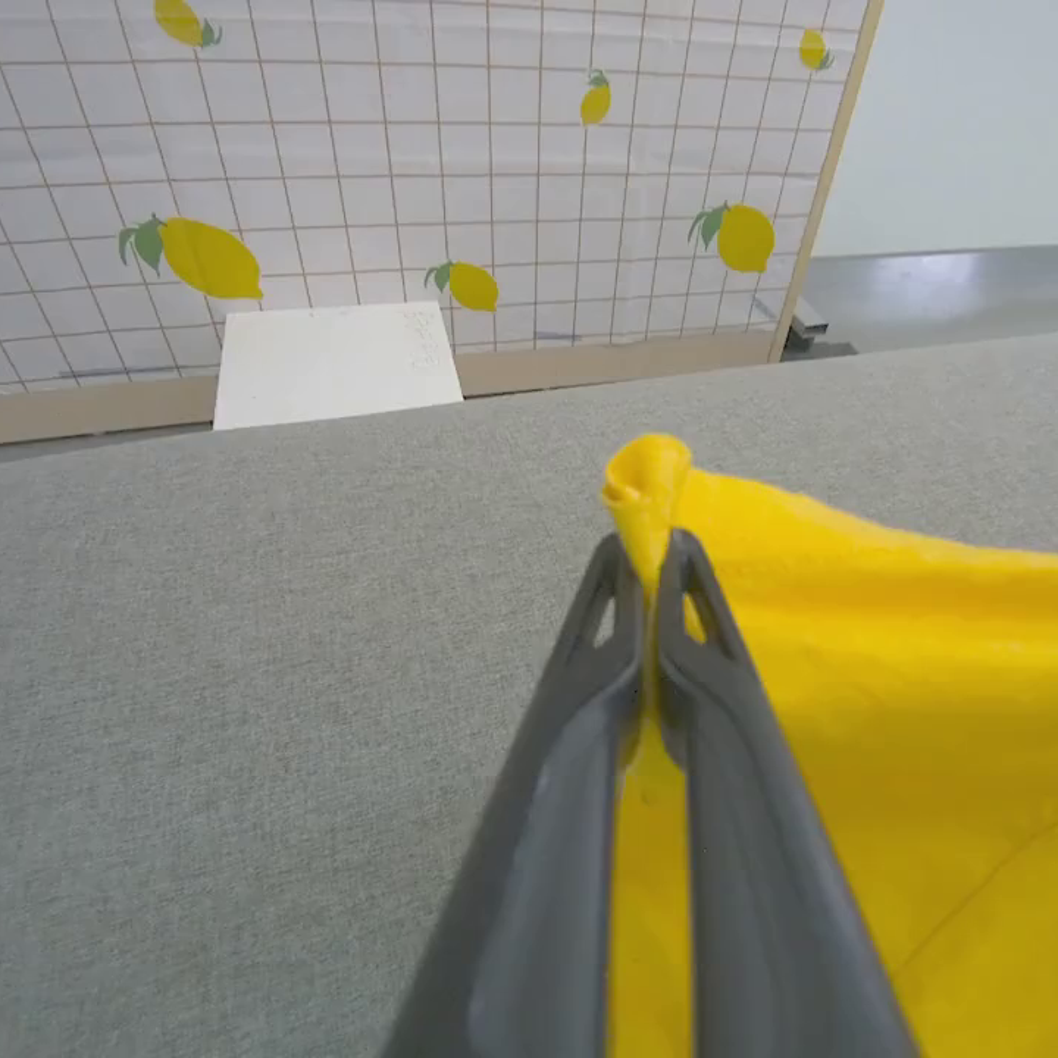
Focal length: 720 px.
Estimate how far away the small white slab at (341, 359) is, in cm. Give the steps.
Actual span ~ 22.1 cm
Endpoints: (220, 371), (451, 349)
Span in pixels = sqrt((451 - 220)**2 + (371 - 349)**2) = 232 px
Depth = focal length * actual span / span in pixels = 720 * 22.1 / 232 = 68.6 cm
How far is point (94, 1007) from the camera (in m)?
0.163
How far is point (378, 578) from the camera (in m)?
0.260
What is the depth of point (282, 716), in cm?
21.8
